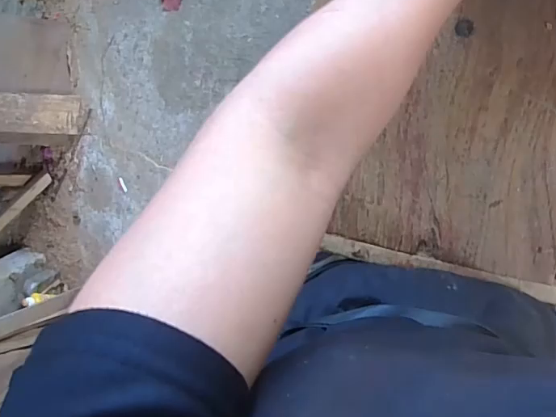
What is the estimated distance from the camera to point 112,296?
148 mm

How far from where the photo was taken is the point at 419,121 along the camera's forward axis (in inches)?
16.37

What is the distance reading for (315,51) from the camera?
0.21m

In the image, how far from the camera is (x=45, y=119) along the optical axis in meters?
1.42

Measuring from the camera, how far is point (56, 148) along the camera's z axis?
4.907ft

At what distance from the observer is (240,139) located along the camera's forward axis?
0.19m

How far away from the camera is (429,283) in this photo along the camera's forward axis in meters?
0.39

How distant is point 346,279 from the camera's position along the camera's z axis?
41.0 cm

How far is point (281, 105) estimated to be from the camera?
0.662 feet
